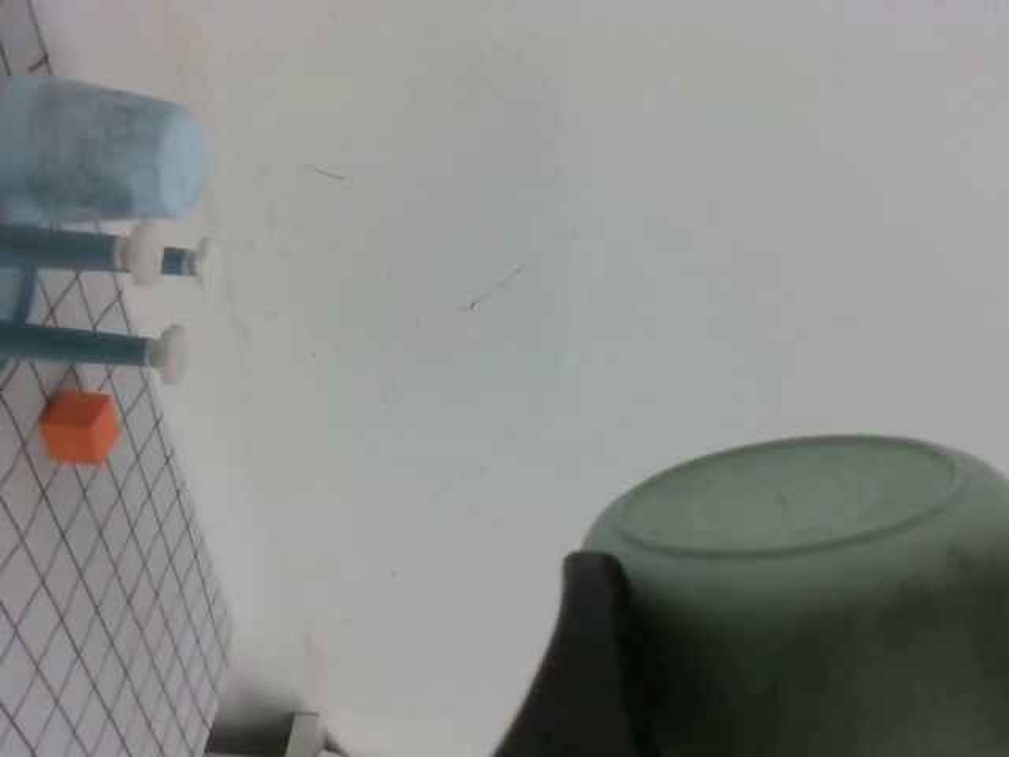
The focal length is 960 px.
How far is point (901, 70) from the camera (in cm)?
59.8
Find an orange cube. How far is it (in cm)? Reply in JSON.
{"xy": [79, 428], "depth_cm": 65.8}
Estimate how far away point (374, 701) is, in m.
1.103
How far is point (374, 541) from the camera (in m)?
0.927
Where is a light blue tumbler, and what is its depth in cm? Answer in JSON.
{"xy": [100, 150], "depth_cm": 49.0}
